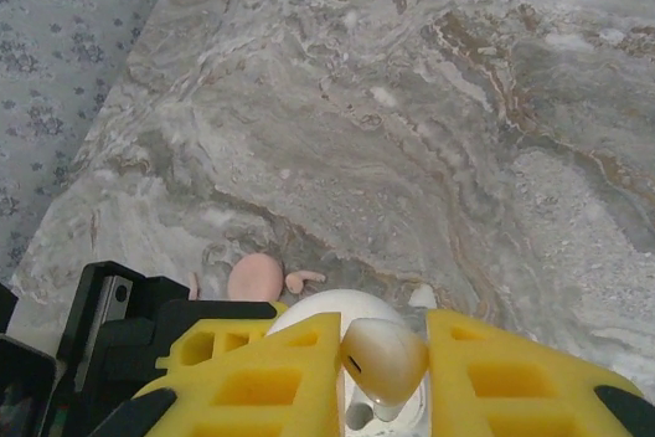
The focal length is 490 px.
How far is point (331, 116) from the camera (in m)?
0.45
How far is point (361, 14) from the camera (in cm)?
48.9
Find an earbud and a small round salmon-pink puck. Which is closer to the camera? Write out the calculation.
Earbud: pixel (385, 356), depth ≈ 8.7 cm
Small round salmon-pink puck: pixel (256, 277), depth ≈ 39.0 cm
Depths: 8.7 < 39.0
Closer: earbud
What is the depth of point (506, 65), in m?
0.39
